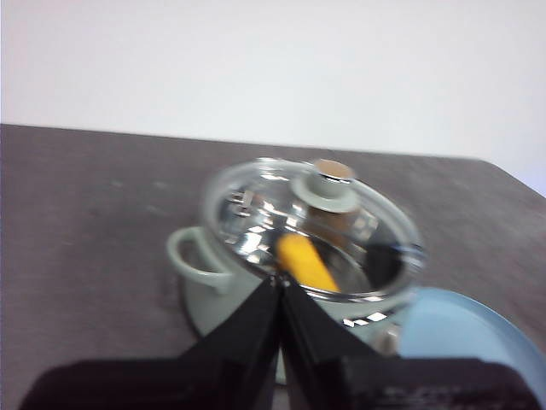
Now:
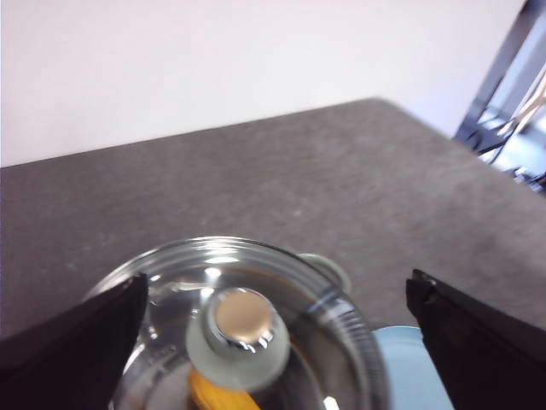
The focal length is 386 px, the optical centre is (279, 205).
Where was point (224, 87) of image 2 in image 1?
[344, 115]
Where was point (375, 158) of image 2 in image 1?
[468, 197]
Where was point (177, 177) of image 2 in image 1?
hidden
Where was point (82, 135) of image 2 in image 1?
[233, 125]
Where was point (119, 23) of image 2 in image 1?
[282, 49]
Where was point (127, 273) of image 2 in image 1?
[258, 167]
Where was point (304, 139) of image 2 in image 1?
[403, 170]
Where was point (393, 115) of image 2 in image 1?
[495, 175]
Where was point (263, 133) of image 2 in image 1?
[367, 159]
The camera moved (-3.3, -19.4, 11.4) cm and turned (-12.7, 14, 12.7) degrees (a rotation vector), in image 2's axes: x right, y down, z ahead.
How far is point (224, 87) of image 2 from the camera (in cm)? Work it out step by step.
Same point in image 1: (344, 115)
Lens distortion: small
With the camera's turn undone = (344, 115) rotated by (12.7, -14, -12.7) degrees = (218, 17)
Parallax in y = 17 - 87 = -70 px
Pixels from centre = 17 - 205 = -188 px
Depth = (focal length × move down - pixels from centre × move ahead) / parallax = (386 × (-19.4) - (-188) × 11.4) / (-70) = (-7488.4 - (-2143.2)) / (-70) = -5345.2 / (-70) = 76.4 cm
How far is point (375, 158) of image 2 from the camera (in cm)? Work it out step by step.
Same point in image 1: (468, 197)
Lens distortion: small
With the camera's turn undone = (468, 197) rotated by (12.7, -14, -12.7) degrees = (352, 84)
Parallax in y = 84 - 158 = -74 px
Pixels from centre = 84 - 205 = -121 px
Depth = (focal length × move down - pixels from centre × move ahead) / parallax = (386 × (-19.4) - (-121) × 11.4) / (-74) = (-7488.4 - (-1379.4)) / (-74) = -6109 / (-74) = 82.6 cm
